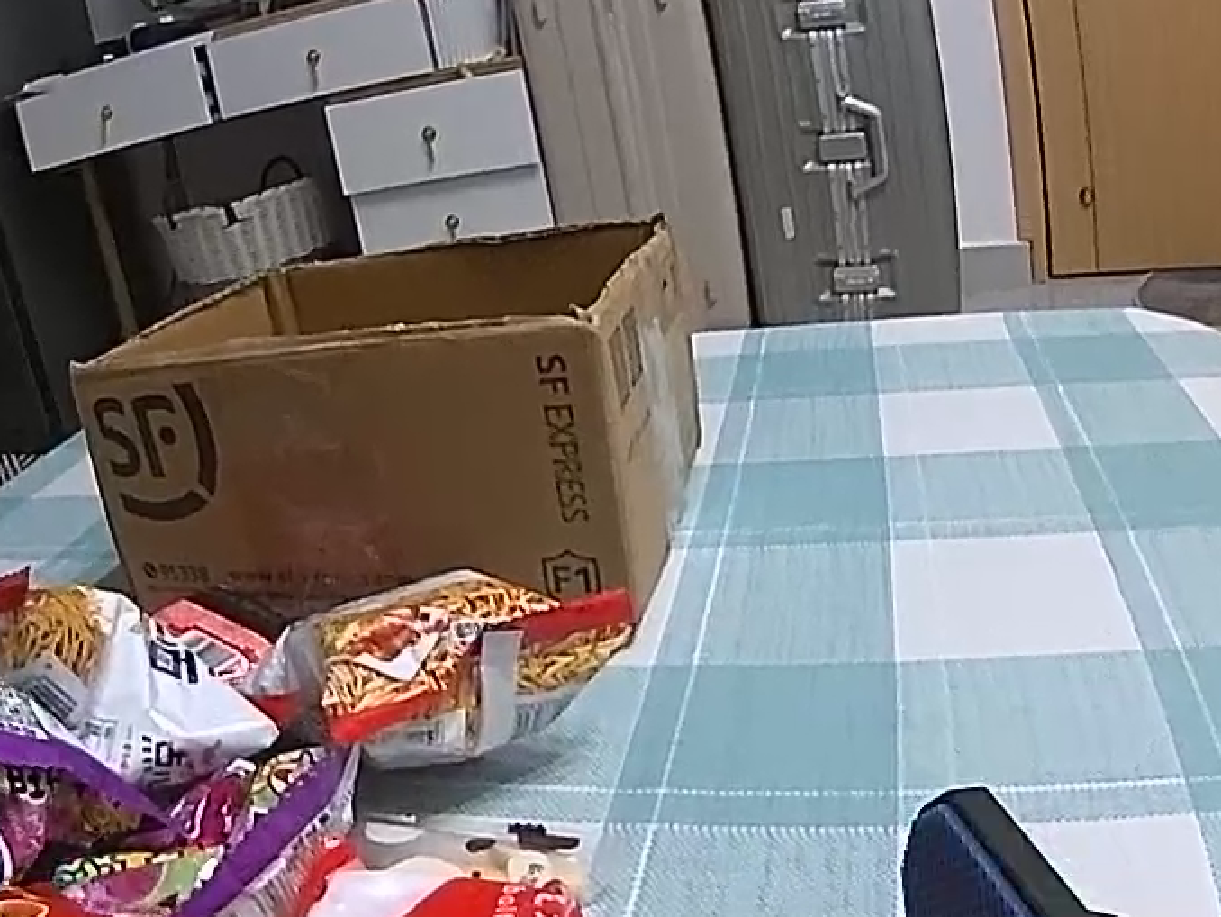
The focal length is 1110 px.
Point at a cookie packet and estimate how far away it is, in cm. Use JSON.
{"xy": [443, 671], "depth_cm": 29.2}
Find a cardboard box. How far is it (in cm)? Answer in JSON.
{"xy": [323, 435], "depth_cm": 39.2}
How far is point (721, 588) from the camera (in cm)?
40.6
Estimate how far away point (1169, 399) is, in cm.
46.7
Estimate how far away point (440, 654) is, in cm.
29.5
